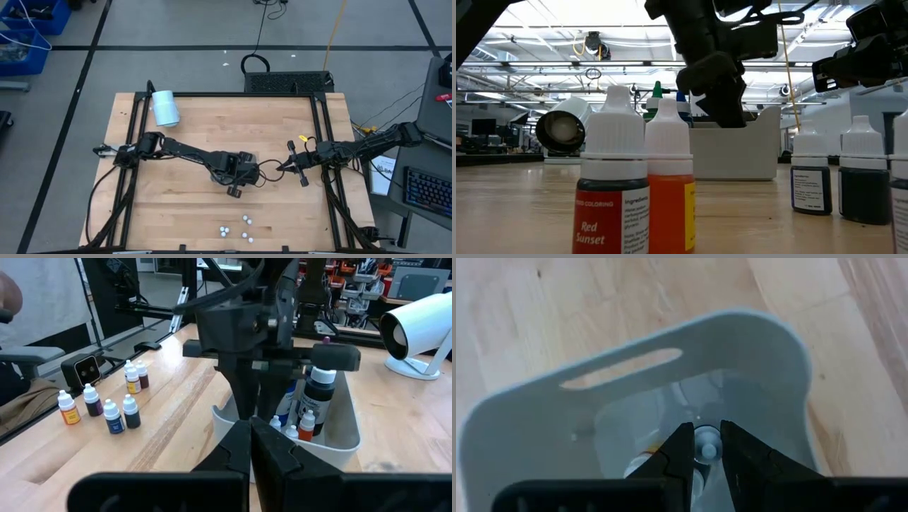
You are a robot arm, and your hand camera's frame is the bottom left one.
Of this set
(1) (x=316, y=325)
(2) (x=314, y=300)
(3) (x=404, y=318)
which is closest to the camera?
(3) (x=404, y=318)

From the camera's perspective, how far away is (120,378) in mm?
419

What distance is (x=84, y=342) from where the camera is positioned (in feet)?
7.924

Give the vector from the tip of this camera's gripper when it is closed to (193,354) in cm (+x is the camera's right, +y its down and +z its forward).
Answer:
(-5.0, -5.5, 15.4)

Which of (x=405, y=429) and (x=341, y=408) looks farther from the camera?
(x=405, y=429)

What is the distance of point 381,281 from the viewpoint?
187.1 centimetres

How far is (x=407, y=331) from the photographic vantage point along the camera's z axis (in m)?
0.435

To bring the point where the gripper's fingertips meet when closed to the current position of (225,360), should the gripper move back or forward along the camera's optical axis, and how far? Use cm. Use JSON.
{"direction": "forward", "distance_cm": 11.5}

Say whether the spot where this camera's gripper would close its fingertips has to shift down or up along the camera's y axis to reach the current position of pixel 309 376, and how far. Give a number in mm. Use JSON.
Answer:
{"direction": "up", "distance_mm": 32}

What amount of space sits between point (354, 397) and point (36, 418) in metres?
0.503

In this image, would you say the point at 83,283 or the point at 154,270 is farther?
the point at 154,270

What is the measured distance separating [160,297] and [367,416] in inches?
161.82

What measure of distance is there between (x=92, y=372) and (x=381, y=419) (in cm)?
47.7

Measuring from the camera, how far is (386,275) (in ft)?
6.120

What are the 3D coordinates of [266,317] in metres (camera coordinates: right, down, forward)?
(0.031, -0.054, 0.180)

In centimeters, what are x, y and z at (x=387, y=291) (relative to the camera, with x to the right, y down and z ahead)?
(133.8, -79.1, 190.0)

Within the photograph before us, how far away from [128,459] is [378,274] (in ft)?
7.418

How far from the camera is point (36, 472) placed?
24.4 cm

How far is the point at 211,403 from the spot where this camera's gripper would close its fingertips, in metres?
0.263

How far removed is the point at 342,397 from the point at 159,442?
9.35 inches

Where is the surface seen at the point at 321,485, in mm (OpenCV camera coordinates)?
(17, 18, 42)

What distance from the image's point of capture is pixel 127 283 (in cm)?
72.3

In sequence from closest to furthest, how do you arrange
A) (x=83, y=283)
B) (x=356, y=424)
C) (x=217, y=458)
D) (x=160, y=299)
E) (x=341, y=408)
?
(x=217, y=458) → (x=356, y=424) → (x=341, y=408) → (x=83, y=283) → (x=160, y=299)

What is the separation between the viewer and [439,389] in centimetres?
44.1

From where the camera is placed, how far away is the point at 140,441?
11.47 inches

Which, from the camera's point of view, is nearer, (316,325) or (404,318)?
(404,318)

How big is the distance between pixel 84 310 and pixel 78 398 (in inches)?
96.57
